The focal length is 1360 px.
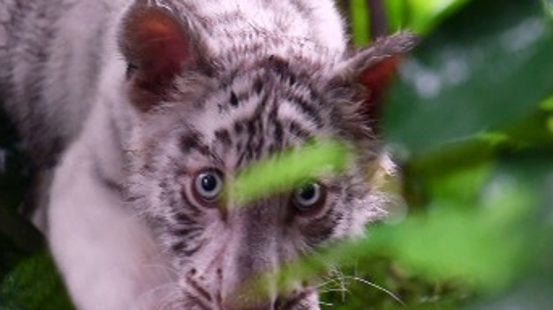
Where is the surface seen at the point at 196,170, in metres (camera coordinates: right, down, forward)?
(-0.16, 0.03, 2.63)

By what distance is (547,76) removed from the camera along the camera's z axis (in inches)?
39.9

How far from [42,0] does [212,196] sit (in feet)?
3.59

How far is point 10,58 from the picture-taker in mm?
3480

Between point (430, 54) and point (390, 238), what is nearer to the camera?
point (390, 238)

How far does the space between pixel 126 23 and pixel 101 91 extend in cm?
37

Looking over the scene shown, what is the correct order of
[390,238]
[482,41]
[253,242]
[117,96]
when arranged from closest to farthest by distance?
[390,238]
[482,41]
[253,242]
[117,96]

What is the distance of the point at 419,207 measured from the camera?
3.78 m

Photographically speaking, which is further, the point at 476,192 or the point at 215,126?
the point at 215,126

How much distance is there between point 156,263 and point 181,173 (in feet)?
0.64

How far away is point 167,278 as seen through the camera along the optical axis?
2692 mm

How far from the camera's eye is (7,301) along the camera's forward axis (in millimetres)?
2518

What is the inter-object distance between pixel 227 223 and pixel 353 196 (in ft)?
1.05

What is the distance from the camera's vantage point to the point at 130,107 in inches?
111

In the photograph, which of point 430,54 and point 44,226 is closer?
point 430,54

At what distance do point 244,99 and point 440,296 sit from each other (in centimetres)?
86

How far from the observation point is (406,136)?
3.31 feet

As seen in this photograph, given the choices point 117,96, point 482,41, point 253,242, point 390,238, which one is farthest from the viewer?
point 117,96

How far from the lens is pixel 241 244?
8.01ft

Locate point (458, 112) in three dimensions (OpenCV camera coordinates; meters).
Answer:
(0.13, -0.03, 1.02)

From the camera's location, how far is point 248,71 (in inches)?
105

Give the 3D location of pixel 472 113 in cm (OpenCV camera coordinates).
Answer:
(14, -3, 101)

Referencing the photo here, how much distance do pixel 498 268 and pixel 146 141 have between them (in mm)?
1867
